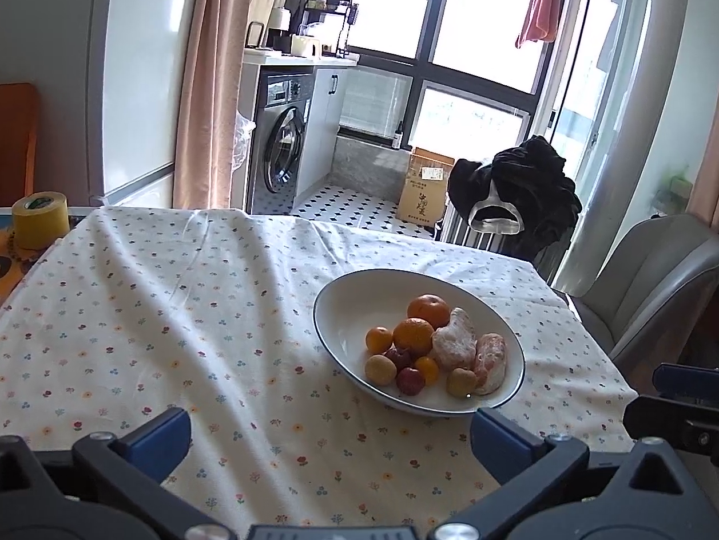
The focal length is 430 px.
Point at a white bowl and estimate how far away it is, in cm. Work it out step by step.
Position in the image: (360, 301)
Edge pixels: (314, 305), (521, 382)
Size in pixels = sqrt((521 - 314)^2 + (382 - 305)^2) = 221 px
Real size ≈ 20.5 cm
Distance = focal length * real size / size in pixels = 430 * 20.5 / 221 = 39.9 cm
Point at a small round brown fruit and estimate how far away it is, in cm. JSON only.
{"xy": [411, 381], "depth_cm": 35.1}
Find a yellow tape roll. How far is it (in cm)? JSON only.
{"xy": [39, 216], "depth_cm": 43.1}
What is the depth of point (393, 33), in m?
2.448
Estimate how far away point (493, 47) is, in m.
2.259
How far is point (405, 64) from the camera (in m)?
2.500
